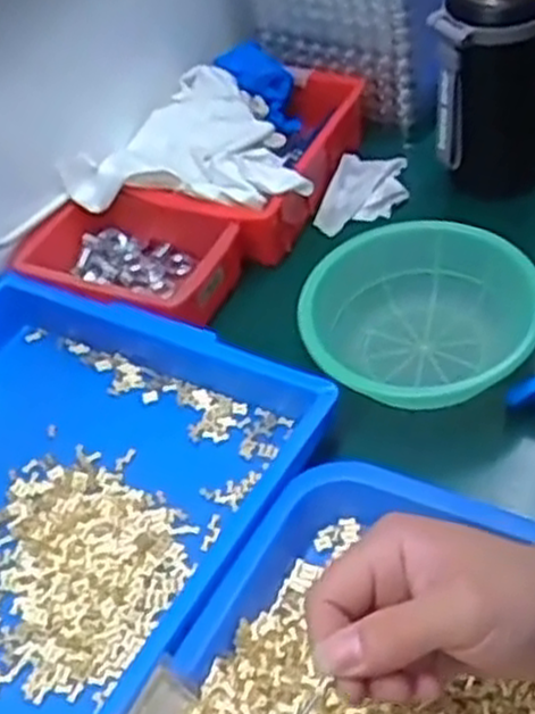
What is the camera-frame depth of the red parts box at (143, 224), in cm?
66.8
